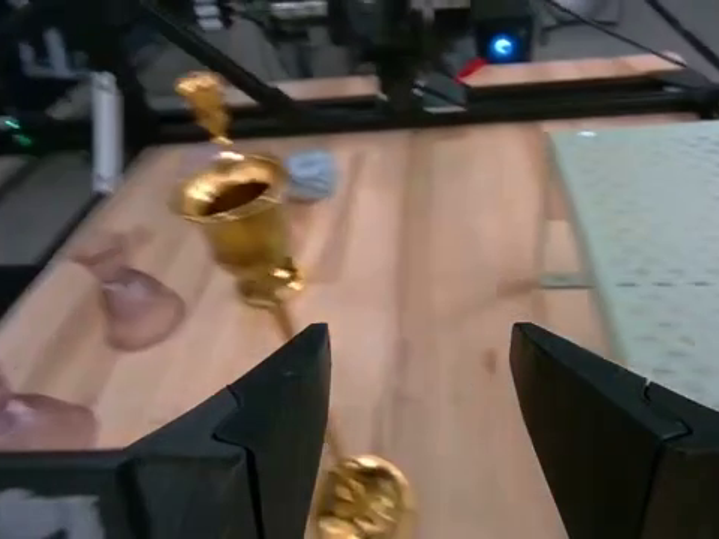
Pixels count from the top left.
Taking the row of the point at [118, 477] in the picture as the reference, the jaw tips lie above it.
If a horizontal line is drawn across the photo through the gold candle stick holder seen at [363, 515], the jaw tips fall above it.
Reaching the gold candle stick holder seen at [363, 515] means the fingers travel 0.9 inches left, 7.3 inches down and 4.8 inches forward.
